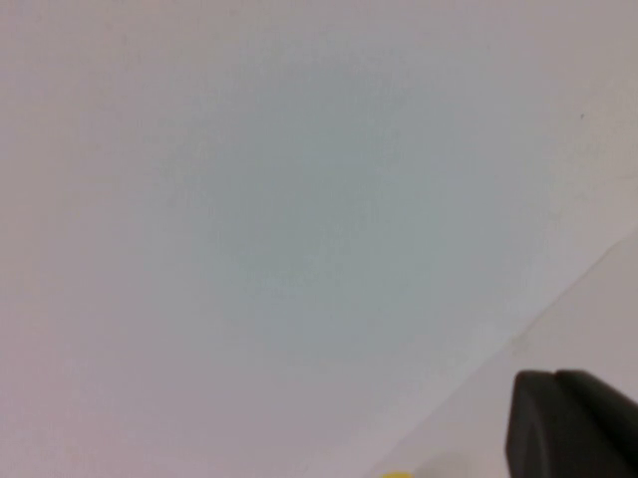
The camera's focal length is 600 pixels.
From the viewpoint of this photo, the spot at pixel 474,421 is 503 millimetres away.
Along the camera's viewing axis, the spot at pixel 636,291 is 477 millimetres out.
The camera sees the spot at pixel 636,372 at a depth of 428 millimetres.
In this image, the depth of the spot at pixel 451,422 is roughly 516 millimetres.
